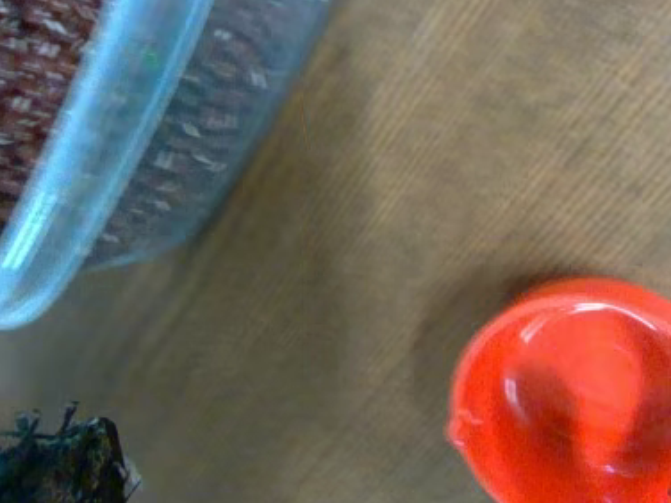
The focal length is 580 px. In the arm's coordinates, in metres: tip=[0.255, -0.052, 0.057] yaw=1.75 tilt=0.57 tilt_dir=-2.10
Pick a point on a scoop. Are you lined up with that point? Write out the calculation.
Scoop: at (589, 377)
Where the gripper would land: (509, 366)
Error right in the picture ~ 0.019 m
Error up in the picture ~ -0.002 m
Picture right, in the arm's axes = (cos(yaw), sin(yaw)) = (cos(1.75), sin(1.75)) = (-0.178, 0.984)
Picture up, in the arm's axes = (-sin(yaw), cos(yaw)) = (-0.984, -0.178)
Move = error right * picture right + error up * picture up = 0.019 * (-0.178, 0.984) + (-0.002) * (-0.984, -0.178) = (-0.001, 0.019) m
Goal = tip + move = (0.255, -0.052) + (-0.001, 0.019) = (0.254, -0.033) m
Distance to move = sqrt((-0.001)**2 + 0.019**2) = 0.019 m
Lined up (within 0.02 m)? 0.019 < 0.02, so yes
